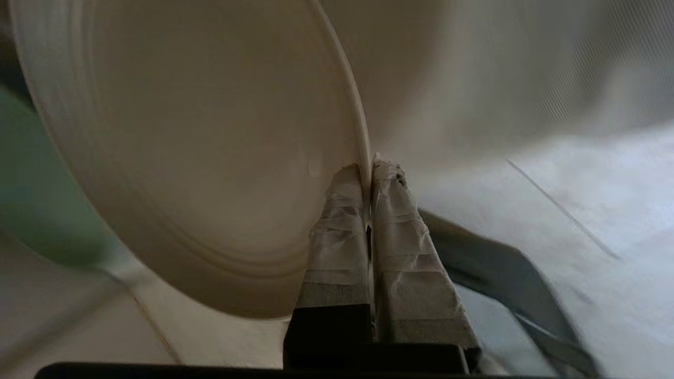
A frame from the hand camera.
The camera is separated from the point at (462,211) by 65.6 cm.
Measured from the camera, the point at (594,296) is 61.1 cm away.
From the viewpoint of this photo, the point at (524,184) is 58.6 cm away.
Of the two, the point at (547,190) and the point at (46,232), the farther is the point at (547,190).
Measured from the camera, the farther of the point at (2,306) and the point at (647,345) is the point at (647,345).
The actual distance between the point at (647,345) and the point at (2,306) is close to 95.7 cm.
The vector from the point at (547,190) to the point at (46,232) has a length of 69.5 cm.
